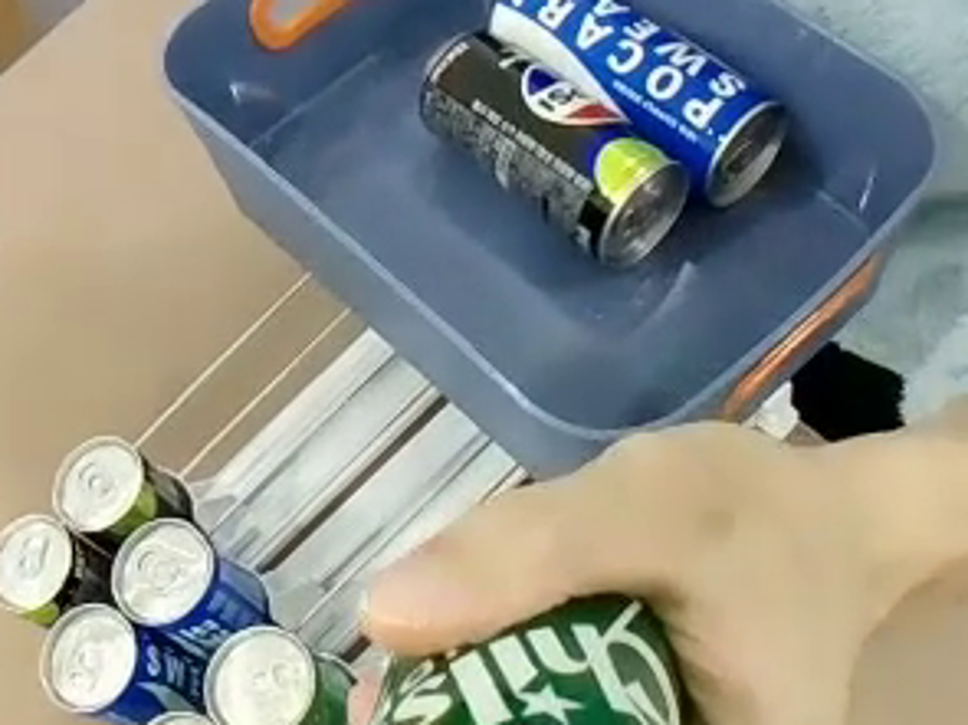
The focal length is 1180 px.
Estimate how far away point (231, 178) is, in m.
0.474
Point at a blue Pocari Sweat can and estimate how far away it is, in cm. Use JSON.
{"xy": [116, 670], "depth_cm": 52.1}
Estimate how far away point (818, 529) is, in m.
0.232
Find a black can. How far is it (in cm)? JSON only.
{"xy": [552, 142], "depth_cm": 44.6}
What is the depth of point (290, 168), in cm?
51.6
